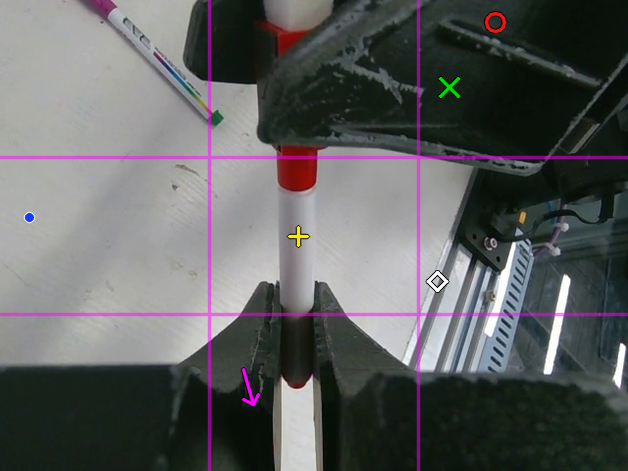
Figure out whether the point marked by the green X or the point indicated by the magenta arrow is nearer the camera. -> The point indicated by the magenta arrow is in front.
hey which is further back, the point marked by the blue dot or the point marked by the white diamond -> The point marked by the white diamond lies farther out.
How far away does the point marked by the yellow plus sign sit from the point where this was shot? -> It's 98 mm away.
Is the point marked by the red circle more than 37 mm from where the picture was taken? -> Yes
